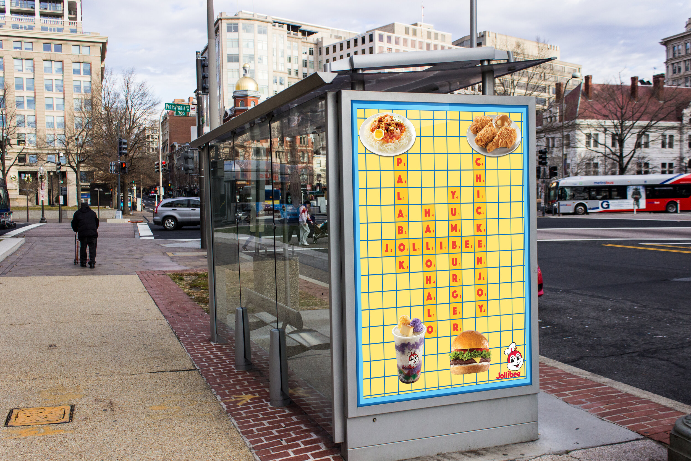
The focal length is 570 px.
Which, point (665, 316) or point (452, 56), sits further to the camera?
point (665, 316)

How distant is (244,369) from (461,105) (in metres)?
3.31

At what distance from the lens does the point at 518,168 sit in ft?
12.4

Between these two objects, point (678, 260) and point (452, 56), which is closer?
point (452, 56)

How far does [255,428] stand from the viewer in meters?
4.08

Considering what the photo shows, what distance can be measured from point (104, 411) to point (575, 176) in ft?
186

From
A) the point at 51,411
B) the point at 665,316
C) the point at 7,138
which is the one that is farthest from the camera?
the point at 7,138

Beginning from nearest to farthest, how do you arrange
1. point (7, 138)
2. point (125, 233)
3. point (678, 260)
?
point (678, 260) < point (125, 233) < point (7, 138)

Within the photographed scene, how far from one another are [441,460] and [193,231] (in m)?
26.5

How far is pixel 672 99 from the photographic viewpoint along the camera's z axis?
69.2 meters

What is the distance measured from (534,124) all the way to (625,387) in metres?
2.71

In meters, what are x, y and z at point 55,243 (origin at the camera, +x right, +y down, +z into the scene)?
(-10.62, 0.49, 21.00)

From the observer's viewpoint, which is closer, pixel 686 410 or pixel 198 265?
pixel 686 410

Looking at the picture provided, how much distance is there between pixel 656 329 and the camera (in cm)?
734

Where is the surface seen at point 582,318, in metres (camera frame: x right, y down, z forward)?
(3.35, 1.24, 8.08)

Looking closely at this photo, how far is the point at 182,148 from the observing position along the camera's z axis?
22328mm

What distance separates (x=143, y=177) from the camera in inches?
2108

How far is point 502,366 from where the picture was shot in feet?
12.4

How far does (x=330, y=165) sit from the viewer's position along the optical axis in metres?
3.38

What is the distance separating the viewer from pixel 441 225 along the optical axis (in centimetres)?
363

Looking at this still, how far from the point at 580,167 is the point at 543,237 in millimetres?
47738

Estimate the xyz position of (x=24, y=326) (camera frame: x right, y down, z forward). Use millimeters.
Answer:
(-4107, 1232, 7328)

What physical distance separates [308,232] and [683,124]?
68.1 m
